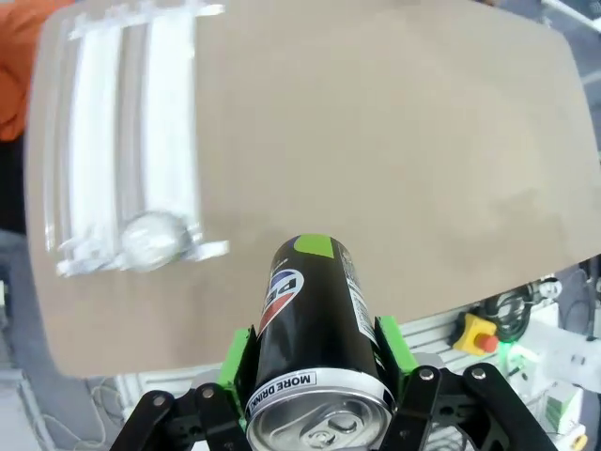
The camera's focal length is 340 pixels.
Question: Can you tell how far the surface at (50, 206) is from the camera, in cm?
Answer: It's 39.7 cm away.

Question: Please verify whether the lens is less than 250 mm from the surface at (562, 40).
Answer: nope

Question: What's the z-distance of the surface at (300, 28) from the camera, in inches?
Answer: 18.3 in or so.

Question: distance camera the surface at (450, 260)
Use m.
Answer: It's roughly 0.516 m from the lens.

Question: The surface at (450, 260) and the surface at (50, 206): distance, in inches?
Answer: Close to 24.4 in.

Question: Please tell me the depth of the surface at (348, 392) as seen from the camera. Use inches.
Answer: Depth: 4.0 in.

